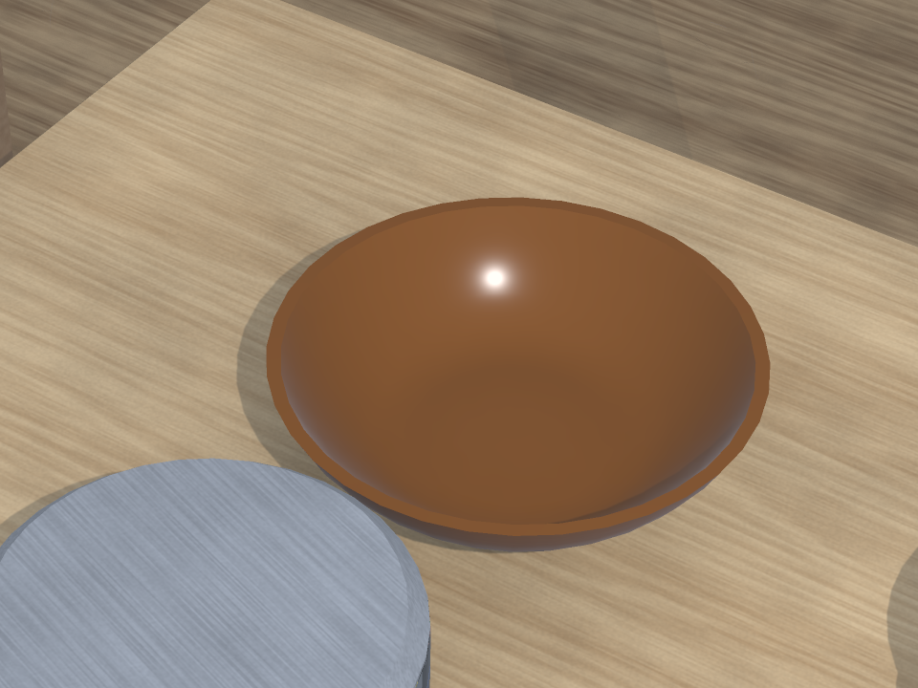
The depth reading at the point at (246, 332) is 59 centimetres.
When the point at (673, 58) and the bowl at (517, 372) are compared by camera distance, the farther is the point at (673, 58).
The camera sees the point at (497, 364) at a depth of 58 centimetres.
